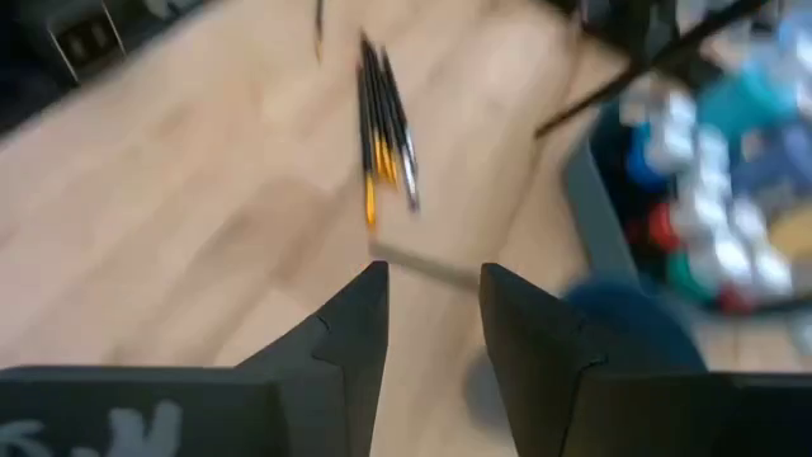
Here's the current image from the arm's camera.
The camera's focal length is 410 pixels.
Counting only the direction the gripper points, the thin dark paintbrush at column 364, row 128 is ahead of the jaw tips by 25.9 cm.
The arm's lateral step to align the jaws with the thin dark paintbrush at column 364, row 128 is 4.3 cm left.
